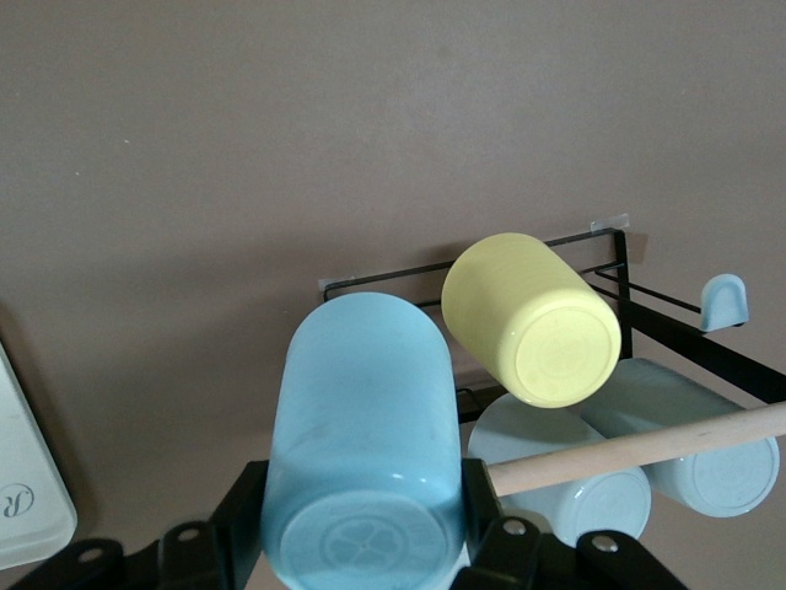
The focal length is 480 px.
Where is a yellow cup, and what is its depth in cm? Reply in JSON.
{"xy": [520, 307], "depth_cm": 20.2}
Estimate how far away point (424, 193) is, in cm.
34.1
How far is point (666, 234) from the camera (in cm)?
36.7
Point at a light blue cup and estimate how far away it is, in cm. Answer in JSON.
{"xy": [361, 509], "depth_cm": 11.7}
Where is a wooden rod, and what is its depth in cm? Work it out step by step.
Pixel: (525, 473)
Edges: (636, 434), (642, 464)
Size in pixels = √((642 - 636)² + (464 - 434)²) = 31 px
Actual size ≈ 1.3 cm
Depth = focal length × actual size / size in pixels = 480 × 1.3 / 31 = 20.1 cm
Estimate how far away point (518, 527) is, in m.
0.112
